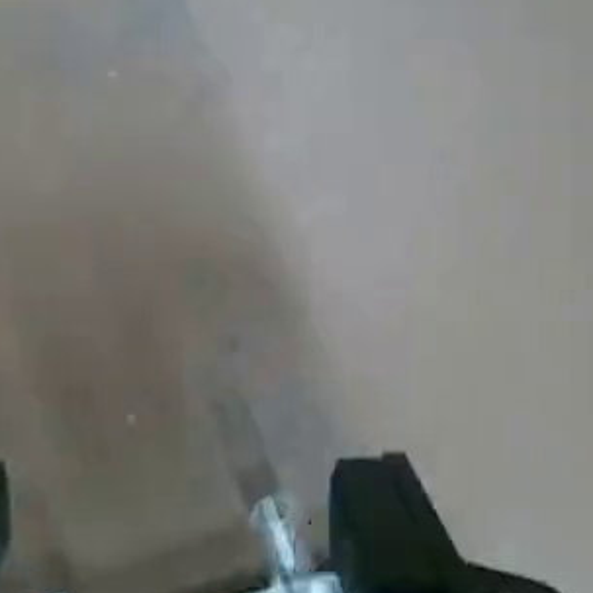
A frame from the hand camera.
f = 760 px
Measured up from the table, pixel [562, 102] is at 0.0 cm.
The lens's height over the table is 33.9 cm.
